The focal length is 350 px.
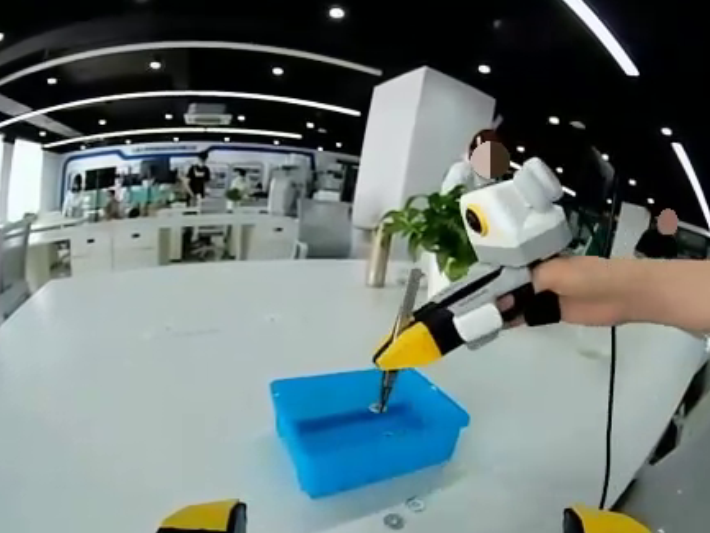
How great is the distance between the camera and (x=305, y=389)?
0.337m

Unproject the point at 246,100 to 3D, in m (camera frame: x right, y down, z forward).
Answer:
(-1.684, -2.557, 4.665)

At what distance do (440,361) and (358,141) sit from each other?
5.113 metres

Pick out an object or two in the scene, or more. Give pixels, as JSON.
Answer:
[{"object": "blue container", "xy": [358, 437]}, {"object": "white table", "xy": [112, 409]}]

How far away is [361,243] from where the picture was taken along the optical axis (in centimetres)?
294.6

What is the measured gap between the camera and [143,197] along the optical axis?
4354mm

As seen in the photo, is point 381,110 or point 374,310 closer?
point 374,310

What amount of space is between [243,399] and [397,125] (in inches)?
124.67

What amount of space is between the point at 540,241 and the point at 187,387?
0.418 m

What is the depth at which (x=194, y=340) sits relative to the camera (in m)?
0.522

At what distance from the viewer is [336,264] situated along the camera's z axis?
47.73 inches

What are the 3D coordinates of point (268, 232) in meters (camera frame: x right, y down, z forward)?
(-0.701, -0.294, 2.743)

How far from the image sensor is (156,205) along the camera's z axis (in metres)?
4.448

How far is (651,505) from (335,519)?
1.060 ft

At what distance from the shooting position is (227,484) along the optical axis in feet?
0.801

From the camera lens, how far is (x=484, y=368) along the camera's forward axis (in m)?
0.519

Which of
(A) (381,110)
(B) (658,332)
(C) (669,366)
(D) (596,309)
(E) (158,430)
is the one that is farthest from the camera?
(A) (381,110)
